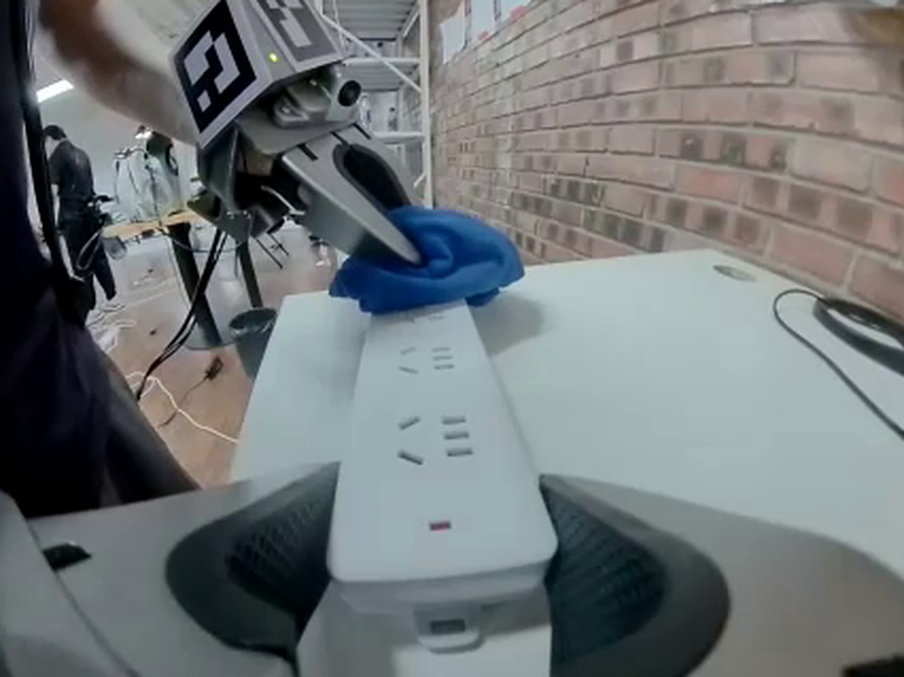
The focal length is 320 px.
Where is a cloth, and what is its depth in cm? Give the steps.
Position in the image: (429, 264)
Opposite edges: (346, 259), (520, 259)
Apparent size = 520 - 346 = 174 px
Actual size ~ 10.9 cm
Distance from the camera = focal length * actual size / apparent size = 320 * 10.9 / 174 = 20.0 cm
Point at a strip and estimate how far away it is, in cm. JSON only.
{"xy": [429, 450], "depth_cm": 10.5}
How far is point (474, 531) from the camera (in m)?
0.080
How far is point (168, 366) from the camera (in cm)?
134.1
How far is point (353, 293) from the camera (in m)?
0.185
